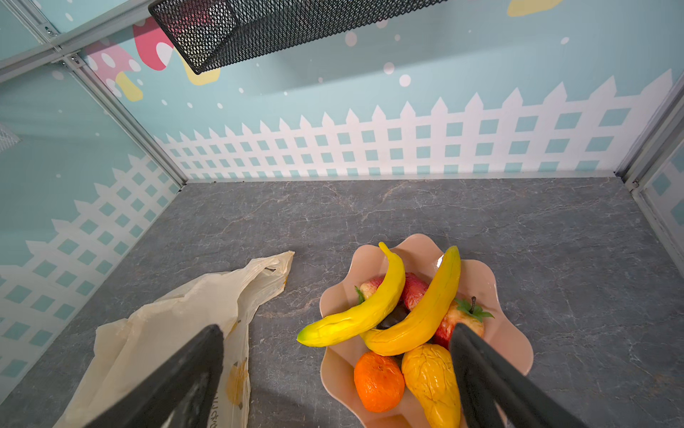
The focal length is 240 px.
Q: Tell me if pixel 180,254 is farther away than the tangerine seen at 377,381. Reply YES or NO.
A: YES
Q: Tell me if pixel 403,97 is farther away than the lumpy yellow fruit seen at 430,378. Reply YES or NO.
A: YES
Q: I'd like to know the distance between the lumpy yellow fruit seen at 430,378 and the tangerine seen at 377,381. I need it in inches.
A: 2.4 inches
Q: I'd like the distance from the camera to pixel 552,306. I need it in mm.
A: 338 millimetres
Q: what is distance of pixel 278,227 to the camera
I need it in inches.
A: 23.0 inches
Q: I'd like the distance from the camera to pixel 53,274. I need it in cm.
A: 59.9 centimetres
